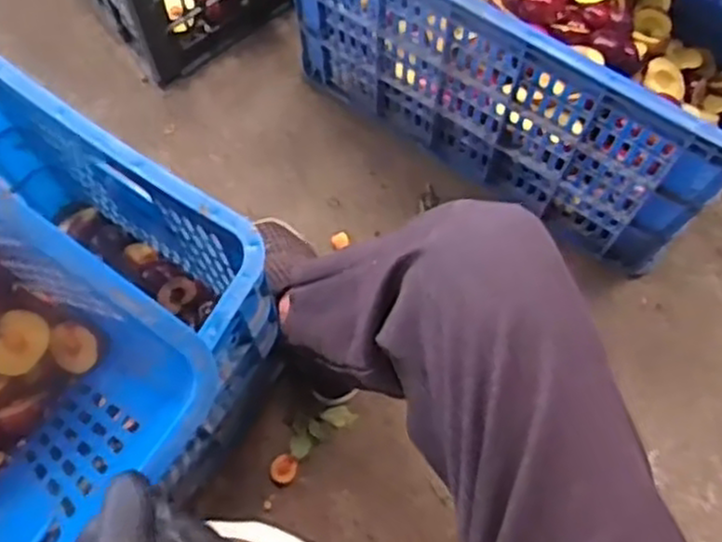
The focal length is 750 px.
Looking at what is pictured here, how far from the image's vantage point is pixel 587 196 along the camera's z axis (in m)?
0.844

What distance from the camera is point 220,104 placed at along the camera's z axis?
3.410 feet

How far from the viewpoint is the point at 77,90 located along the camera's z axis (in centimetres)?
102.6

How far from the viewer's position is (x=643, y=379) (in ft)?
2.854

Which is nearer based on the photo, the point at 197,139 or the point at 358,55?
the point at 358,55

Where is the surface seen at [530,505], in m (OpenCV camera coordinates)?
(0.092, 0.125, 0.419)

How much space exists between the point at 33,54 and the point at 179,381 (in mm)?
748

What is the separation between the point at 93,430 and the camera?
55.7 cm

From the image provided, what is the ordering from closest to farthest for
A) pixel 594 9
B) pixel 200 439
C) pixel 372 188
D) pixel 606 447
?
1. pixel 606 447
2. pixel 200 439
3. pixel 594 9
4. pixel 372 188

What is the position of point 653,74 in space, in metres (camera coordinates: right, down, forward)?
(0.374, -0.251, 0.934)

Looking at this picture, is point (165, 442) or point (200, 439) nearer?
point (165, 442)

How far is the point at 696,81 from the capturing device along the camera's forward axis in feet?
3.164

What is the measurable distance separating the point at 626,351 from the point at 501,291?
1.684ft

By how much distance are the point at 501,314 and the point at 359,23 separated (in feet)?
1.694

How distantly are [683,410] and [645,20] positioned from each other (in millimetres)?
481

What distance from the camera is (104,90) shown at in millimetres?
1027

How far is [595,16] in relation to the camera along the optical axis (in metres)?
0.883

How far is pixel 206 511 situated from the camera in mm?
816

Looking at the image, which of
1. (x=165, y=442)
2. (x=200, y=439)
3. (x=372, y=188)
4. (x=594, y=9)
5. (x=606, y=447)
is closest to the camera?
(x=606, y=447)

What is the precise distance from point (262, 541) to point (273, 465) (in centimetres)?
27.0

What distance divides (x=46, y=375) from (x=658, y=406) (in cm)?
64.3

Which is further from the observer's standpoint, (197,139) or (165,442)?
(197,139)

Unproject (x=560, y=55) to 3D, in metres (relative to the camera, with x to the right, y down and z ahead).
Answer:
(0.184, -0.199, 0.670)
